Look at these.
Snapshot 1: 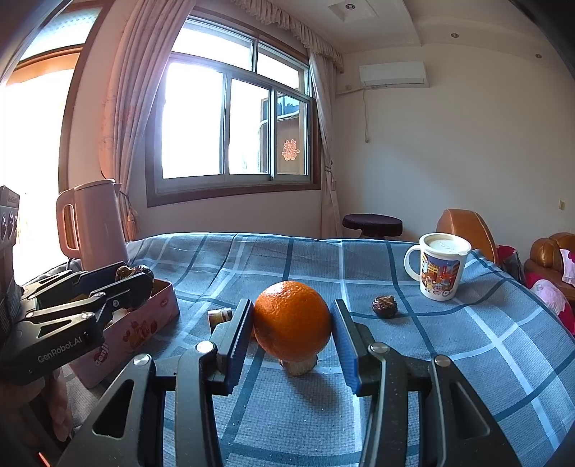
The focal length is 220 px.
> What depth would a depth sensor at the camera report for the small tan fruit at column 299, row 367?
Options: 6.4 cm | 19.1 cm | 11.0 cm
19.1 cm
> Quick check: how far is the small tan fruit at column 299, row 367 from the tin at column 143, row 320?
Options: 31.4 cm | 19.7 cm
19.7 cm
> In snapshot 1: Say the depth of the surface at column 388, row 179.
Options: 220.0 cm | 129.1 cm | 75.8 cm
220.0 cm
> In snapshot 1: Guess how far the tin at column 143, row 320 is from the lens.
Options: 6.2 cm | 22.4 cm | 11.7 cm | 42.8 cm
22.4 cm
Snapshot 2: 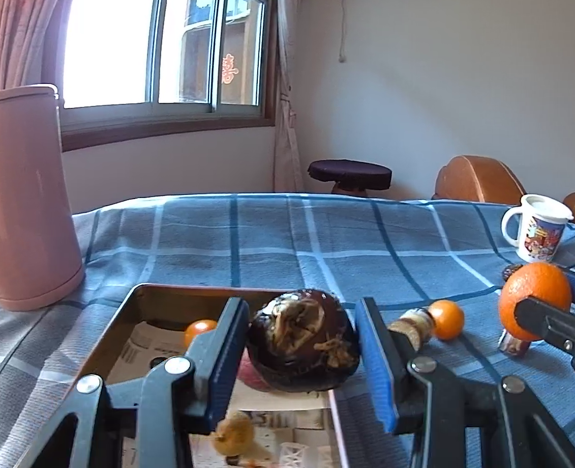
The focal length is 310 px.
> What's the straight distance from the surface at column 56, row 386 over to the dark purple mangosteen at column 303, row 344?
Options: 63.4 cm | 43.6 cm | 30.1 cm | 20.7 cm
20.7 cm
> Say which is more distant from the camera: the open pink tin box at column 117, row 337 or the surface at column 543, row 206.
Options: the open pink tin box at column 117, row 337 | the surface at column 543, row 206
the surface at column 543, row 206
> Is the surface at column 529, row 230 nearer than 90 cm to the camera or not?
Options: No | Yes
Yes
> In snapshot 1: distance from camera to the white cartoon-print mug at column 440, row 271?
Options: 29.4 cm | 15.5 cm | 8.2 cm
29.4 cm
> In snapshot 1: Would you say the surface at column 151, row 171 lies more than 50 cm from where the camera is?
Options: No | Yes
Yes
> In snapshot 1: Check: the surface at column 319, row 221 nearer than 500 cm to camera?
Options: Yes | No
Yes
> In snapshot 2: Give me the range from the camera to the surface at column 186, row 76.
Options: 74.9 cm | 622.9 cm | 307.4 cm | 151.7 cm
151.7 cm
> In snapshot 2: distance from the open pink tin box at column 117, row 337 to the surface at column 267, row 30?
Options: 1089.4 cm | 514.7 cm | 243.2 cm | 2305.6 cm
243.2 cm
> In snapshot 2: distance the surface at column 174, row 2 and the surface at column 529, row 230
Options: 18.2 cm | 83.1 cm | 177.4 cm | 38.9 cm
177.4 cm
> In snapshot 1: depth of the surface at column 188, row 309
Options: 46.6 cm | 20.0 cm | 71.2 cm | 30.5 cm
30.5 cm
